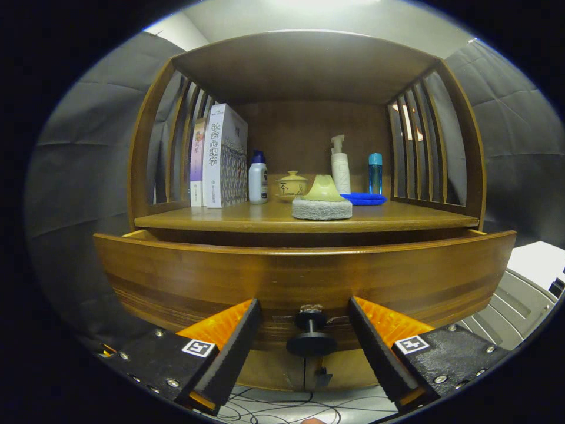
What depth would a depth sensor at the camera report for the sponge brush at (322, 200), in centimeters? Answer: 21.7 centimetres
Depth check: which is nearer the camera, point (228, 255) or point (397, 160)? Answer: Point (228, 255)
Check whether point (353, 258) lies at a greater depth than point (180, 239). Answer: Nope
